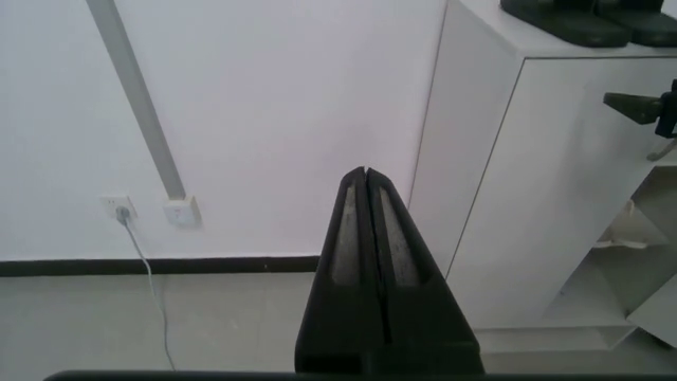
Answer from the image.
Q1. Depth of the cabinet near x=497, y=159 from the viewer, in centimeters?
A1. ~36.6 cm

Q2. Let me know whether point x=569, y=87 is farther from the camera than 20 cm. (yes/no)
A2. Yes

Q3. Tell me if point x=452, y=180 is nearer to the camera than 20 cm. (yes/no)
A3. No

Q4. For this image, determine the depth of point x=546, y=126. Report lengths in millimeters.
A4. ~344 mm

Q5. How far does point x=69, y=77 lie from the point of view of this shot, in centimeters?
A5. ~51.6 cm

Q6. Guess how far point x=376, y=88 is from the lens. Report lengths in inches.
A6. ~21.6 in

